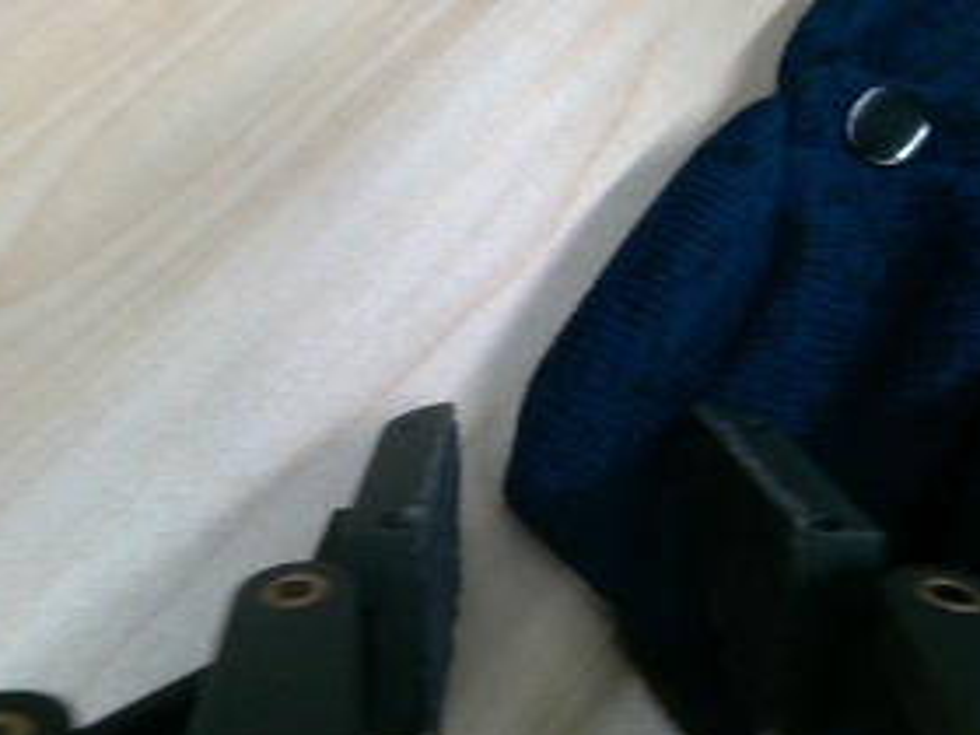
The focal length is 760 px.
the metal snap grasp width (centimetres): 1.2
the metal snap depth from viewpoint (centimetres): 10.3
